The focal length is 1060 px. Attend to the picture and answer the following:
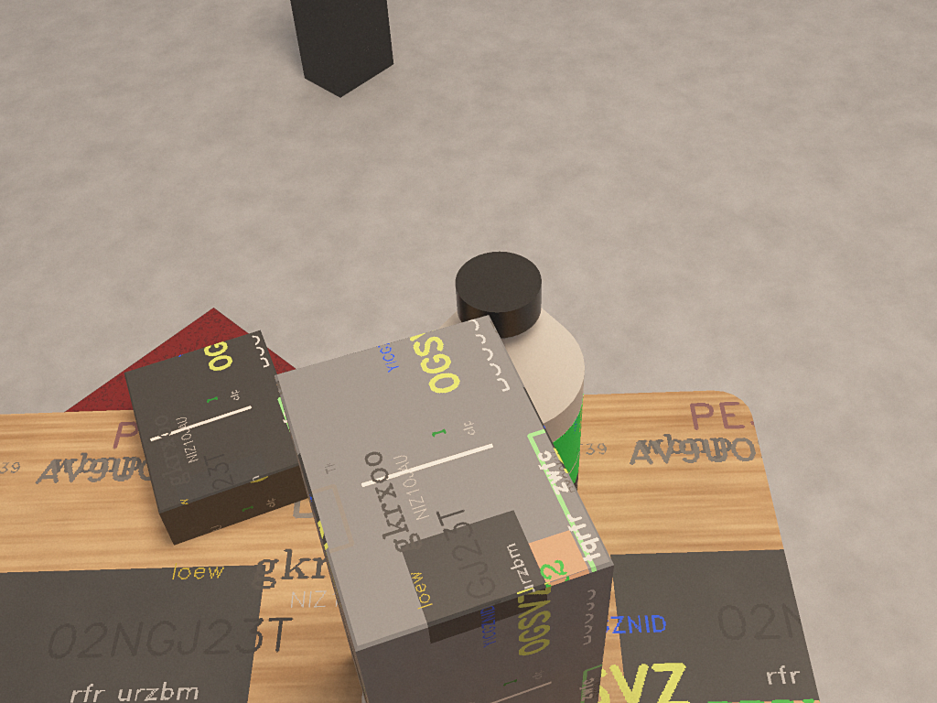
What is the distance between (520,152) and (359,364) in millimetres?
1546

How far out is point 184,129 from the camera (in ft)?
6.201

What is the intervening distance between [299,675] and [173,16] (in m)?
1.969

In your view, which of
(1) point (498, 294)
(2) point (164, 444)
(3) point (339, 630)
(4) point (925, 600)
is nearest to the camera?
(1) point (498, 294)

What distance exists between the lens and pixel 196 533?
1.552 ft

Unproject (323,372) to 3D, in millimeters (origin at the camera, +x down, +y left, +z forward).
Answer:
(6, 41, 302)

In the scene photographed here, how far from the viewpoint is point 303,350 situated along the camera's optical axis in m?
1.524

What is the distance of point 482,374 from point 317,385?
4.7cm

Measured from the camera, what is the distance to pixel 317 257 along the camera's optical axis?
1.653m

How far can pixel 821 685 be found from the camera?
116.2 cm

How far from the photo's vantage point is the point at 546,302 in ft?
5.140

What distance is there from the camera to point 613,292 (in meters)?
1.575

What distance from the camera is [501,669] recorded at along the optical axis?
279 millimetres

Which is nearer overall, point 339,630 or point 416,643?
point 416,643

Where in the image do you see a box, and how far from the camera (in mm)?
(449,524), 266 mm

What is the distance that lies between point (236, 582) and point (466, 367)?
0.211 m

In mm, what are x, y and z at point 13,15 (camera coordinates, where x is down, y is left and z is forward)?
(-691, 936, 2177)

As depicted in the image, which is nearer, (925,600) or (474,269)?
(474,269)
